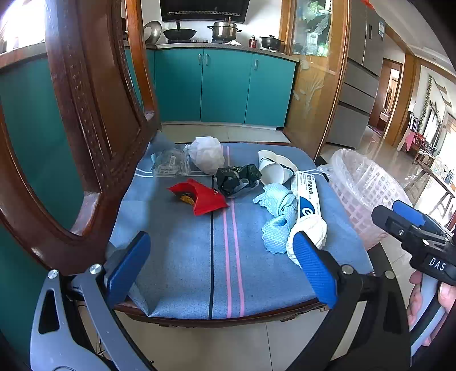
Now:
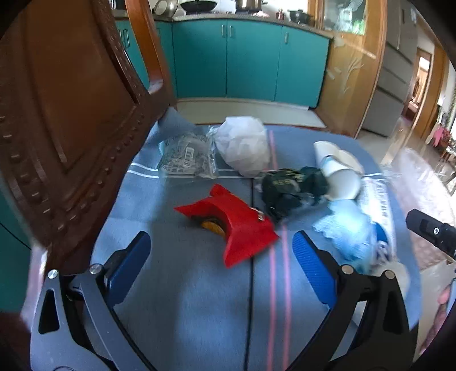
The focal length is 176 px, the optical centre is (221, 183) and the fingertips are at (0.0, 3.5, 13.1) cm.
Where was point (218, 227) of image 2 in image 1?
[190, 198]
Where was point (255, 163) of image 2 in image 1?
[213, 164]
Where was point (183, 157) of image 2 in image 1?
[168, 163]
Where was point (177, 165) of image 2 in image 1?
[164, 169]
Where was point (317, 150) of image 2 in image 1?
[259, 156]
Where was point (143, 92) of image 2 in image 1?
[144, 120]
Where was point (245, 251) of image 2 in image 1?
[206, 208]
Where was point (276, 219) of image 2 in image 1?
[226, 194]
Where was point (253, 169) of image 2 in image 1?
[213, 169]
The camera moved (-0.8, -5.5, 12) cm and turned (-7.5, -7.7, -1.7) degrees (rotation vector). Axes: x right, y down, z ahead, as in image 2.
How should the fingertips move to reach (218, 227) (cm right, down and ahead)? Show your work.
Same point in image 1: (190, 198)
Lens distortion: small
Corrected for the turn = (190, 198) rotated by (7.5, 7.7, 1.7) degrees = (214, 174)
Shift in y = 174 - 227 = -53 px
Pixels from centre = 174 - 183 = -9 px
Depth = (focal length · move down - pixels from centre · move ahead) / shift = (176 · (-5.5) - (-9) · 12) / (-53) = (-968 - (-108)) / (-53) = -860 / (-53) = 16.2 cm
Right of the camera = (x - centre x) · depth / focal length = (218 - 221) · 16.2 / 176 = -0.3 cm
Down from the camera = (y - centre y) · depth / focal length = (227 - 183) · 16.2 / 176 = 4.0 cm
From the fingertips = (right, down, depth) - fingertips = (-0.3, 4.0, 16.2) - (0.0, 3.5, 13.1) = (-0.3, 0.5, 3.1) cm
Between the fingers? no
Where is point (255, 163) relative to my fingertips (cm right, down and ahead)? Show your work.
Same point in image 1: (213, 164)
Lens distortion: small
Corrected for the turn = (213, 164) rotated by (7.5, 7.7, 1.7) degrees = (238, 140)
Shift in y = 140 - 163 = -23 px
Pixels from centre = 140 - 183 = -43 px
Depth = (focal length · move down - pixels from centre · move ahead) / shift = (176 · (-5.5) - (-43) · 12) / (-23) = (-968 - (-516)) / (-23) = -452 / (-23) = 19.7 cm
Right of the camera ≈ 3.9 cm
Down from the camera ≈ -2.4 cm
From the fingertips = (right, down, depth) - fingertips = (3.9, -2.4, 19.7) - (0.0, 3.5, 13.1) = (3.9, -5.9, 6.6) cm
Between the fingers? no
